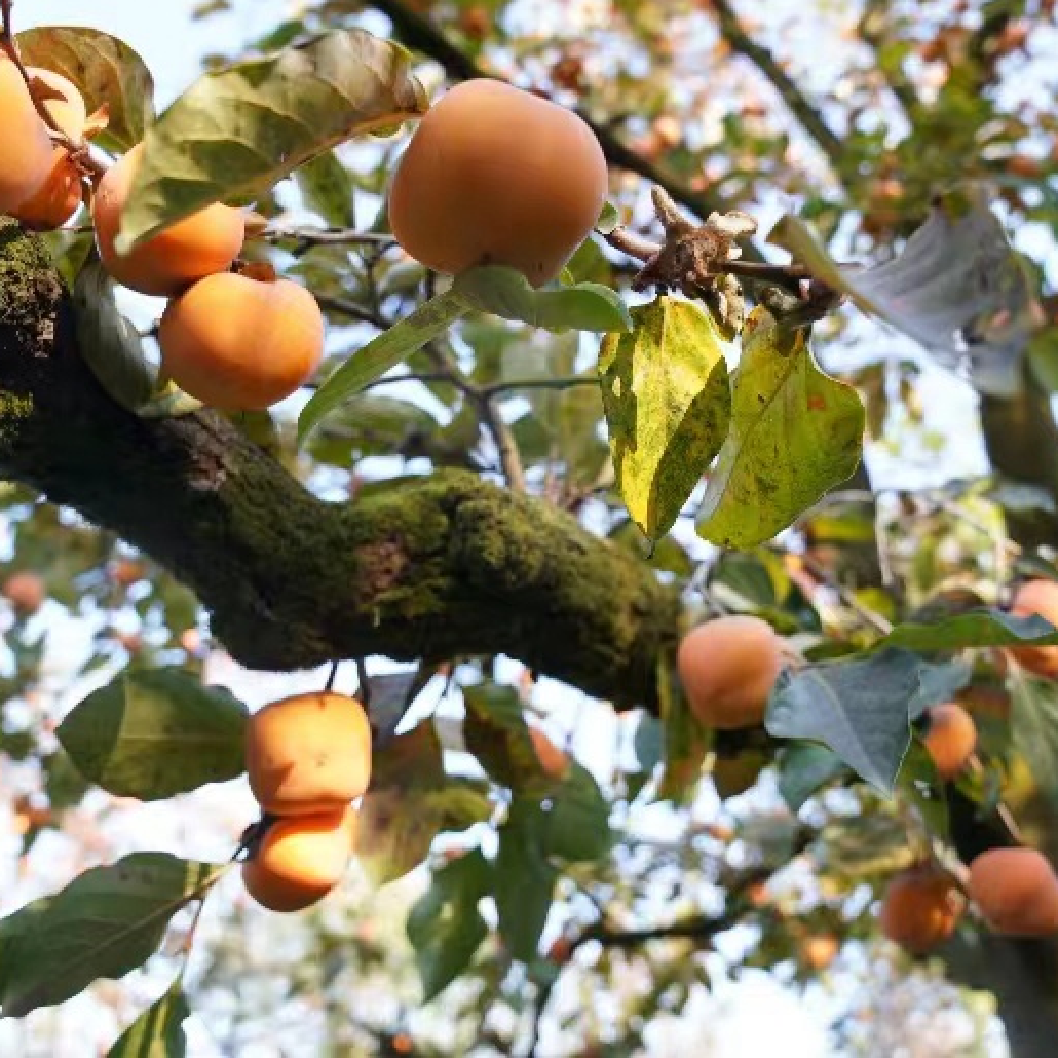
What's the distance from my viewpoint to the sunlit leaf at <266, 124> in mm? About 542 millimeters.
